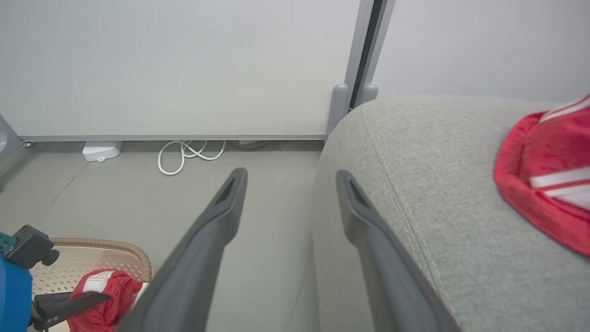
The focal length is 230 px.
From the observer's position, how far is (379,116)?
0.891ft

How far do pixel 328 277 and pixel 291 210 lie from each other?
329 millimetres

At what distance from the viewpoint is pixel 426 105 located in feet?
0.89

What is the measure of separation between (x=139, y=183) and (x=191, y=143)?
0.642ft

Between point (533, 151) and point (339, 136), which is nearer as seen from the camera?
point (533, 151)

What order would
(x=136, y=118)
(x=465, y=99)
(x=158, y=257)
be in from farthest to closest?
(x=136, y=118) → (x=158, y=257) → (x=465, y=99)

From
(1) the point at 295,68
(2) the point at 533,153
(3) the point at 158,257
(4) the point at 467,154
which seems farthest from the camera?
(1) the point at 295,68

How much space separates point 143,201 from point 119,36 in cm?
38.7

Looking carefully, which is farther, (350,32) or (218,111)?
(218,111)

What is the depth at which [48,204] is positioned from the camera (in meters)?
0.55

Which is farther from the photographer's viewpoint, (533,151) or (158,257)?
(158,257)

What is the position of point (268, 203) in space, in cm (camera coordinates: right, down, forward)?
(-6.3, 10.0, 59.2)

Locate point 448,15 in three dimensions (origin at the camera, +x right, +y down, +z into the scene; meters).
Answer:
(0.342, -0.328, 0.475)

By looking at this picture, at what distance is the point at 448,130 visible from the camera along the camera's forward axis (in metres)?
0.22

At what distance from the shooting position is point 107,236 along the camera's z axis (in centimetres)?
49.9

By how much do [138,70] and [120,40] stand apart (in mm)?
68

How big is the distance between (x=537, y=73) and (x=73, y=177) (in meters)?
1.31

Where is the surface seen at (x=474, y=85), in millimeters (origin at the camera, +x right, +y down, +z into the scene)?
(491, -213, 591)

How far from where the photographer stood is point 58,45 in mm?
468

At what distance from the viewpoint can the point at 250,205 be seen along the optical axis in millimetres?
582

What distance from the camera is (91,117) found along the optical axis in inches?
23.50

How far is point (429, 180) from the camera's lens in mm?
182

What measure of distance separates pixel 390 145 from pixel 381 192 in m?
0.06
